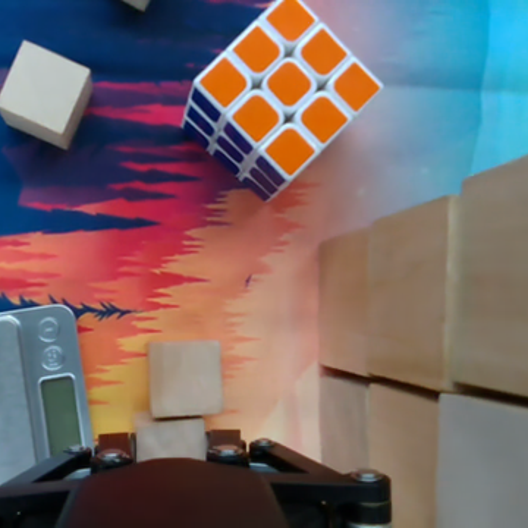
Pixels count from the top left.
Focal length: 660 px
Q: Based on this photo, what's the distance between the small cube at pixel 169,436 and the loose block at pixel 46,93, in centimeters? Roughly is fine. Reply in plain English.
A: distance from the small cube at pixel 169,436 to the loose block at pixel 46,93 is roughly 15 cm
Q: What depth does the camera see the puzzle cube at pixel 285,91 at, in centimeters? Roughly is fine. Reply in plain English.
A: The z-distance from the camera to the puzzle cube at pixel 285,91 is 26 cm.
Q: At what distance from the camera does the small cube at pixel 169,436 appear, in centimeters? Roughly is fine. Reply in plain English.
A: The distance between the lens and the small cube at pixel 169,436 is 27 cm.
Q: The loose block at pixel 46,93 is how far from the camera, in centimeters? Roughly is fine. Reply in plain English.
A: The loose block at pixel 46,93 lies at roughly 28 cm from the camera.
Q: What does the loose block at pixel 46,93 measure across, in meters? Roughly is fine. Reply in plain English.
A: In reality, the loose block at pixel 46,93 is 0.03 m wide.
